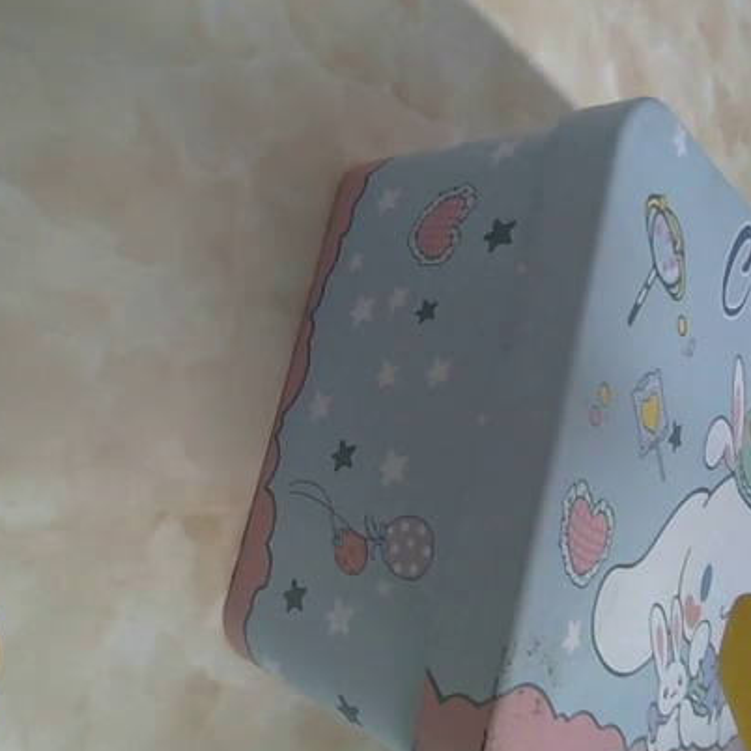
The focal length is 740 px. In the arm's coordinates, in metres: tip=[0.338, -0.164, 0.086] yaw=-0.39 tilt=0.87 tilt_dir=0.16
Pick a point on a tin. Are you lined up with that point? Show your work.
Tin: pixel (570, 466)
Going straight down, the gripper lands at: (102, 519)
Error right in the picture ≈ 0.042 m
Error up in the picture ≈ 0.016 m
Picture right, in the arm's axes = (cos(yaw), sin(yaw)) = (cos(-0.39), sin(-0.39)) = (0.925, -0.380)
Picture up, in the arm's axes = (-sin(yaw), cos(yaw)) = (0.380, 0.925)
Move = error right · picture right + error up · picture up = 0.042 · (0.925, -0.380) + 0.016 · (0.380, 0.925) = (0.045, -0.001) m
Target = tip + move = (0.338, -0.164) + (0.045, -0.001) = (0.383, -0.165) m
Length of the move = √(0.045² + (-0.001)²) = 0.045 m
Lined up (within 0.02 m)? 0.045 ≥ 0.02, so no
